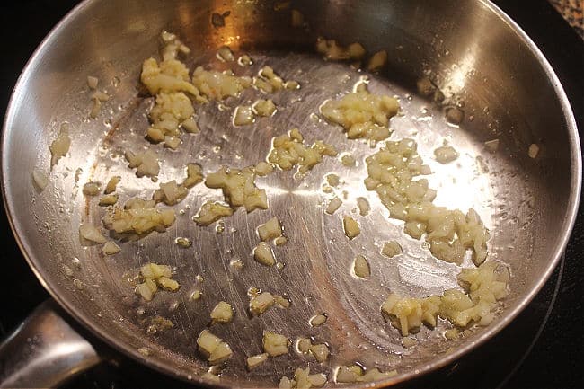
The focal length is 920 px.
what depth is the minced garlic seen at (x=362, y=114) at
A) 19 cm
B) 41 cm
B)

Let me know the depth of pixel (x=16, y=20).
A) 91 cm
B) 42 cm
B)

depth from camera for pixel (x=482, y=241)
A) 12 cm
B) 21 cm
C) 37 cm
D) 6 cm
C)

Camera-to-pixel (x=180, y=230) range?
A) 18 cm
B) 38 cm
B)

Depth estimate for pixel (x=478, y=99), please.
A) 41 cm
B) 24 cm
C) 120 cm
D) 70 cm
A)

